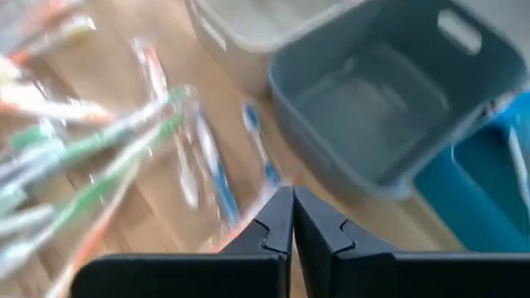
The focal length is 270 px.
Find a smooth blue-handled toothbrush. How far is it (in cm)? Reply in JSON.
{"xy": [251, 118], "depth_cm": 25.8}
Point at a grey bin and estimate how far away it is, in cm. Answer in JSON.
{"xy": [387, 81], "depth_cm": 30.0}
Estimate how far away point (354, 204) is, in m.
0.246
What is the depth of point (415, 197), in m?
0.254
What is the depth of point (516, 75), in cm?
23.1
